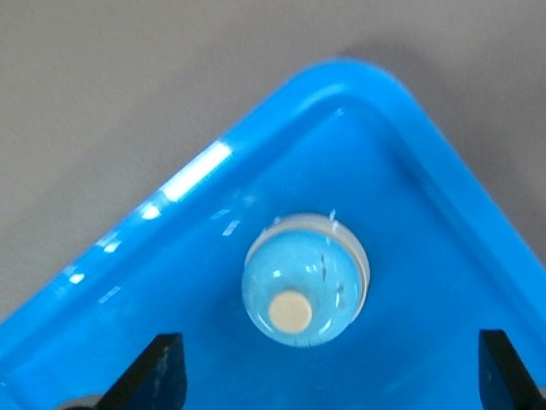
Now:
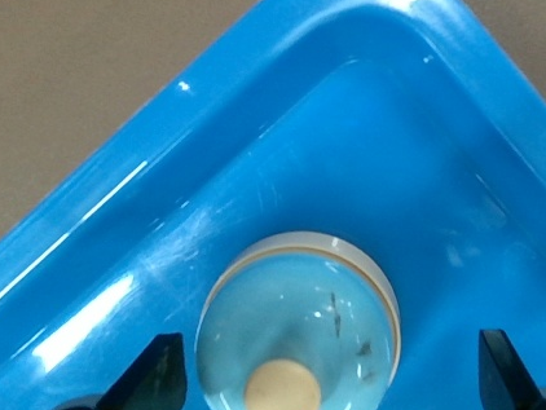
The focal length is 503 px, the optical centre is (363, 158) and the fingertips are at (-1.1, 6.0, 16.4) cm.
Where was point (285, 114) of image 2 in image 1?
[298, 141]
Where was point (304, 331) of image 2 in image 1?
[305, 276]
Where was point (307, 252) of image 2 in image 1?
[309, 229]
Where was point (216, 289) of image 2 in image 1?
[254, 248]
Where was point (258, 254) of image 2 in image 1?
[280, 228]
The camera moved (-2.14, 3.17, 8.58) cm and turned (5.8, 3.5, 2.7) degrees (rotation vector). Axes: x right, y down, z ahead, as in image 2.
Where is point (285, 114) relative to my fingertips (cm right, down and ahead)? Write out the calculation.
Same point in image 1: (298, 141)
Lens distortion: small
Without the rotation = (298, 141) rotated by (-5.8, -3.5, -2.7) degrees = (267, 196)
Parallax in y = 196 − 114 = 82 px
Pixels from centre = 196 − 158 = 38 px
Depth = (focal length × move down − pixels from centre × move ahead) / parallax = (503 × 3.17 − 38 × 8.58) / 82 = (1594.51 − 326.04) / 82 = 1268.47 / 82 = 15.5 cm
Right of the camera = (x − centre x) × depth / focal length = (285 − 363) × 15.5 / 503 = -2.4 cm
Down from the camera = (y − centre y) × depth / focal length = (114 − 158) × 15.5 / 503 = -1.4 cm
Offset = (right, down, depth) − fingertips = (-2.4, -1.4, 15.5) − (-1.1, 6.0, 16.4) = (-1.3, -7.4, -0.9) cm
Between the fingers? no
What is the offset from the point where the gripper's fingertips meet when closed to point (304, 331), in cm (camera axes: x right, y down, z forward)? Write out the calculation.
Same point in image 1: (305, 276)
Lens distortion: small
Without the rotation = (305, 276) rotated by (-5.8, -3.5, -2.7) degrees = (278, 336)
Parallax in x = 278 − 304 = -26 px
Pixels from centre = 278 − 363 = -85 px
Depth = (focal length × move right − pixels from centre × move ahead) / parallax = (503 × (-2.14) − (-85) × 8.58) / (-26) = (-1076.42 − (-729.3)) / (-26) = -347.12 / (-26) = 13.4 cm
Right of the camera = (x − centre x) × depth / focal length = (304 − 363) × 13.4 / 503 = -1.6 cm
Down from the camera = (y − centre y) × depth / focal length = (331 − 158) × 13.4 / 503 = 4.6 cm
Offset = (right, down, depth) − fingertips = (-1.6, 4.6, 13.4) − (-1.1, 6.0, 16.4) = (-0.5, -1.4, -3.0) cm
Between the fingers? maybe
